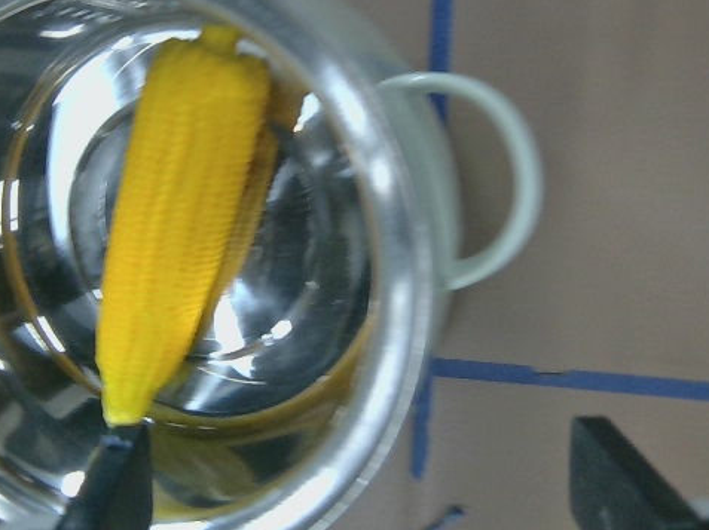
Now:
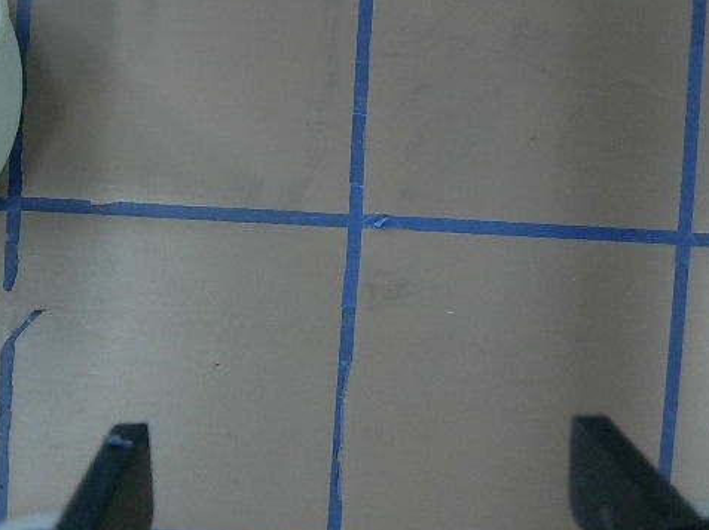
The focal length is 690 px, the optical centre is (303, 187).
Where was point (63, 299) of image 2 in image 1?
[492, 494]
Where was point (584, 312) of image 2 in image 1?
out of view
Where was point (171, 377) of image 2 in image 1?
out of view
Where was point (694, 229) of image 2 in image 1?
out of view
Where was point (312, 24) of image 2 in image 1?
out of view
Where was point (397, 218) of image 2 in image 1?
out of view
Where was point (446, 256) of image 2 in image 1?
out of view
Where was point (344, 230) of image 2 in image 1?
out of view
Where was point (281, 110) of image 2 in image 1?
out of view
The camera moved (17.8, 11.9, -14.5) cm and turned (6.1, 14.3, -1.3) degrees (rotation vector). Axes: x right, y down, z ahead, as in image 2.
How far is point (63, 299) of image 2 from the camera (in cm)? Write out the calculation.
Match in image 1: (492, 494)
Lens distortion: small
Without the rotation = (492, 494) rotated by (-6.1, -14.3, 1.3) degrees = (313, 576)
Disparity in y = 576 - 299 = 277 px
Pixels from centre = 576 - 187 = 389 px
Depth = (focal length × move down - pixels from centre × move ahead) / disparity = (690 × 11.9 - 389 × (-14.5)) / 277 = (8211 - (-5640.5)) / 277 = 13851.5 / 277 = 50.0 cm
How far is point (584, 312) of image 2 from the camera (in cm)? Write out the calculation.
Match in image 1: out of view, so can't triangulate
Estimated depth ≈ 49.5 cm
